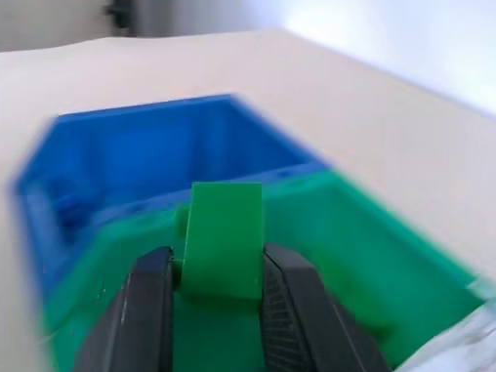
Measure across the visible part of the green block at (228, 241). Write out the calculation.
Actual span ≈ 1.9 cm
Edges: (185, 239), (262, 244)
Span in pixels = √((262 - 185)² + (244 - 239)²) = 77 px
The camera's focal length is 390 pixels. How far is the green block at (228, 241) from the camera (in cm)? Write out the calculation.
Depth = focal length × actual span / span in pixels = 390 × 1.9 / 77 = 9.6 cm
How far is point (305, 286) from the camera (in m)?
0.070
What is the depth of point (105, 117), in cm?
26.5
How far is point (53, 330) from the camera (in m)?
0.169
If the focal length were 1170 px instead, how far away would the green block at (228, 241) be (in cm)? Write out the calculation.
Depth = focal length × actual span / span in pixels = 1170 × 1.9 / 77 = 28.9 cm
